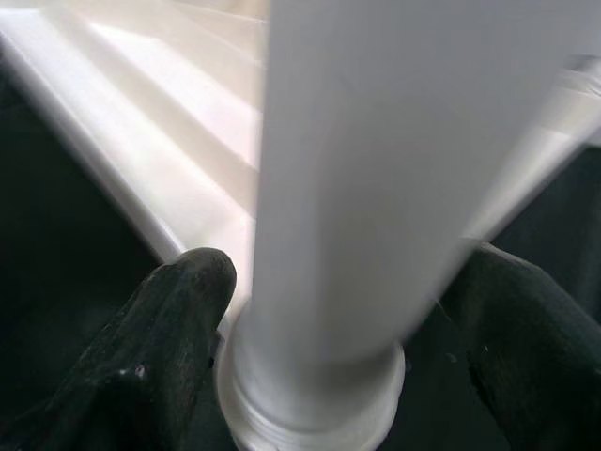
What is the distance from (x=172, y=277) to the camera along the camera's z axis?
0.239ft

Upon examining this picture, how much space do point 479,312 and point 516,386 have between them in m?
0.016

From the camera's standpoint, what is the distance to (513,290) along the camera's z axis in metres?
0.074

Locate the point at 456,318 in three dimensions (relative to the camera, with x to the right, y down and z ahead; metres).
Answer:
(0.034, 0.021, 0.081)

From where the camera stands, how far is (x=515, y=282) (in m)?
0.075

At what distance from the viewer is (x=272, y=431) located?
8.3cm

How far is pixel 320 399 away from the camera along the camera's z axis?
3.32 inches

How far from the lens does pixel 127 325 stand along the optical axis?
0.200ft

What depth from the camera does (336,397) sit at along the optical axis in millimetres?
85

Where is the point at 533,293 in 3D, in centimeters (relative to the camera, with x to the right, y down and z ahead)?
(4.4, 1.4, 7.1)

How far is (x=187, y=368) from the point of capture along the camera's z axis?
6.8 cm

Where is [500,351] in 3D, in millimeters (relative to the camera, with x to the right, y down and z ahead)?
(37, 24, 70)

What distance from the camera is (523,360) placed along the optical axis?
64 millimetres

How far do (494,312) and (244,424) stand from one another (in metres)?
0.059
